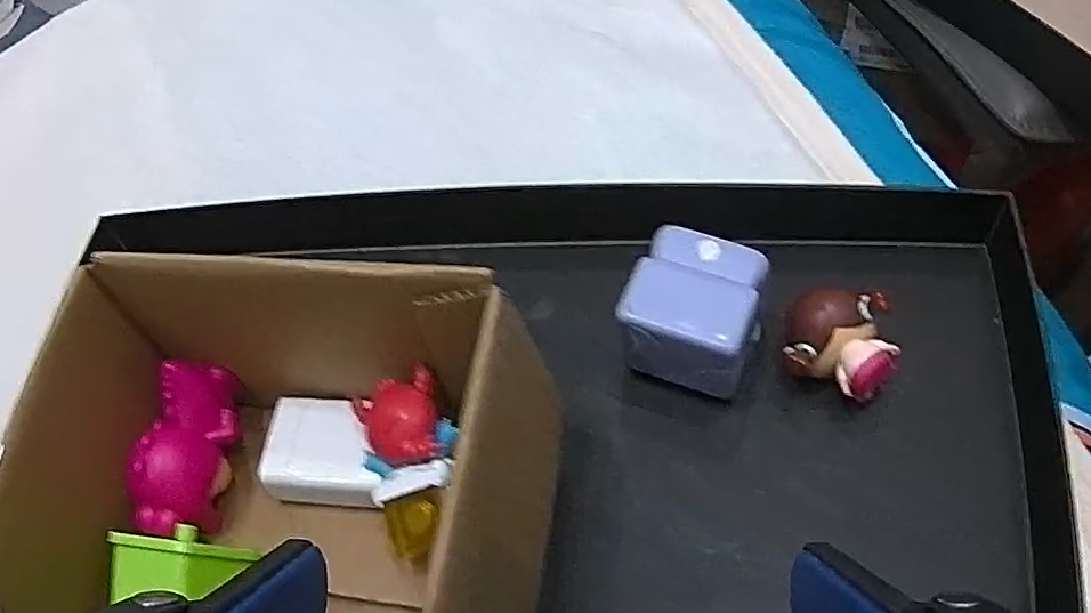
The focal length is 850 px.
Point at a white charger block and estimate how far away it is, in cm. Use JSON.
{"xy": [315, 464], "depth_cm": 28.2}
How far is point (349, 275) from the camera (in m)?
0.239
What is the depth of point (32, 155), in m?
0.448
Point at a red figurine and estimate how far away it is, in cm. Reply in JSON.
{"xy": [401, 424], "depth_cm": 26.8}
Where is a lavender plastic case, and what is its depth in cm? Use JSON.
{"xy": [691, 315], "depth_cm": 27.6}
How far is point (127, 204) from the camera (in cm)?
41.1
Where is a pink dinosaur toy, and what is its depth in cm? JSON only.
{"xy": [178, 452], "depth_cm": 27.6}
